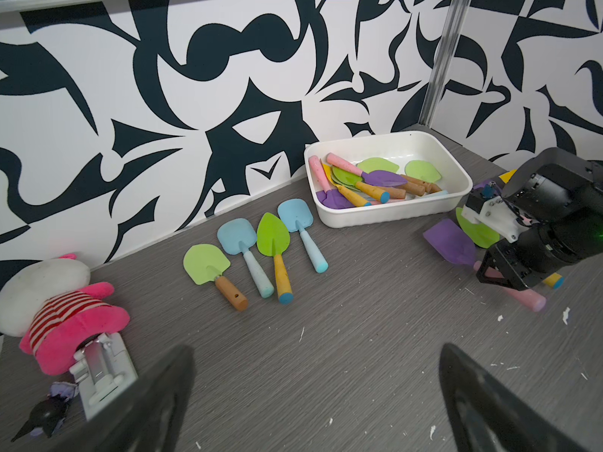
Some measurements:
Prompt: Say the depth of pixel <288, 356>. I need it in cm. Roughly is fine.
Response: about 41 cm

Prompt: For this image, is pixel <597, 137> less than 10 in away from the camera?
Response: no

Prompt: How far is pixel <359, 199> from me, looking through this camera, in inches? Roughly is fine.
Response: about 21 in

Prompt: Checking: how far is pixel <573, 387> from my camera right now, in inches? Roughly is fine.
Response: about 14 in

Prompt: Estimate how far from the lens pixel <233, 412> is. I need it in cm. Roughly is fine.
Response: about 37 cm

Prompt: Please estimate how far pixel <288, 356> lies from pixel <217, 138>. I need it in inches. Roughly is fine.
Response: about 17 in

